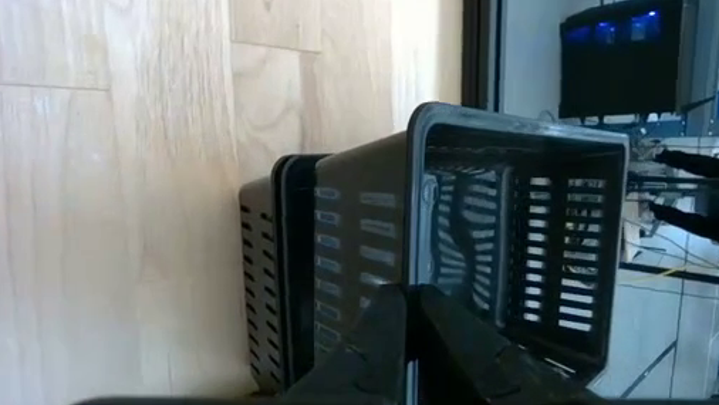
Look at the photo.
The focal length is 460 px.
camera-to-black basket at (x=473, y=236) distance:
22.0 cm
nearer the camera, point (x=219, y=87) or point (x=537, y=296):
Point (x=219, y=87)
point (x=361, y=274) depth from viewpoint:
12.5 cm
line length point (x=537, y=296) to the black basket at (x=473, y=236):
4.5 cm
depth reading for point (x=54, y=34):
14.6 cm
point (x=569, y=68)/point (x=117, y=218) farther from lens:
Point (x=569, y=68)
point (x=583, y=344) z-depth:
21.1 cm
